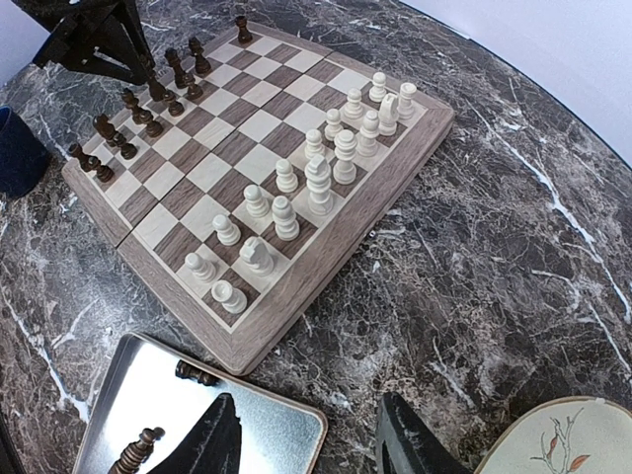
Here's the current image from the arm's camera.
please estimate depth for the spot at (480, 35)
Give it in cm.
Approx. 37.2 centimetres.

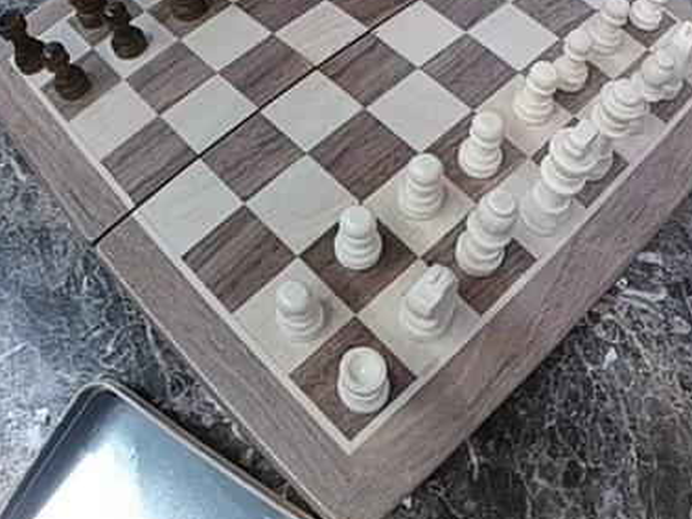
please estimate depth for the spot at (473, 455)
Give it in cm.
Approx. 21.8 centimetres.

